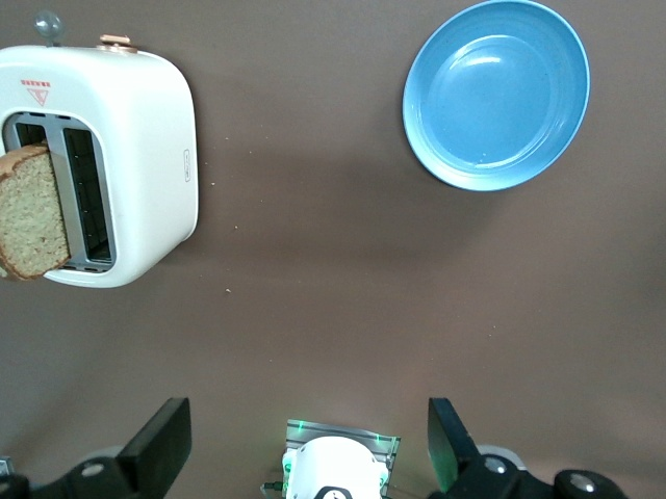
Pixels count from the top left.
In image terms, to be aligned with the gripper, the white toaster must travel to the right.
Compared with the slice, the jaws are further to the right in the image.
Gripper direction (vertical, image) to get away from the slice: down.
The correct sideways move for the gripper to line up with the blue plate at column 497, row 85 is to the right.
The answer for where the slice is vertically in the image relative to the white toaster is down.
